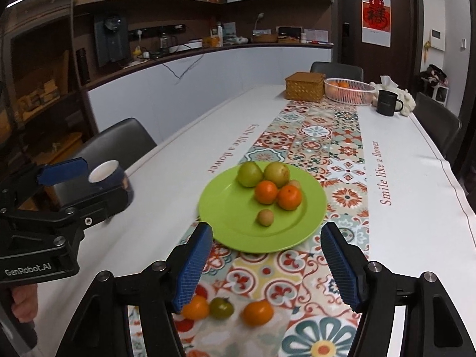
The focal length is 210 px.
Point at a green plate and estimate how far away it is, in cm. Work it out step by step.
Location: (229, 205)
Opposite edges: (199, 210), (326, 208)
Size in pixels = √((326 - 199)² + (210 - 208)²) = 127 px
Real size ≈ 20.7 cm
Depth = focal length · real size / size in pixels = 210 · 20.7 / 127 = 34.2 cm
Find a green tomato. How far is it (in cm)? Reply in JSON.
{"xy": [221, 308], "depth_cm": 19.0}
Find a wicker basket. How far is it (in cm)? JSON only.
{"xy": [303, 86], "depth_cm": 81.4}
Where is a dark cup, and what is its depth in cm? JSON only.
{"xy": [100, 181], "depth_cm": 29.1}
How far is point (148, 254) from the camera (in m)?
0.269
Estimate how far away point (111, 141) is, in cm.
47.5
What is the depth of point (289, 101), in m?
0.849
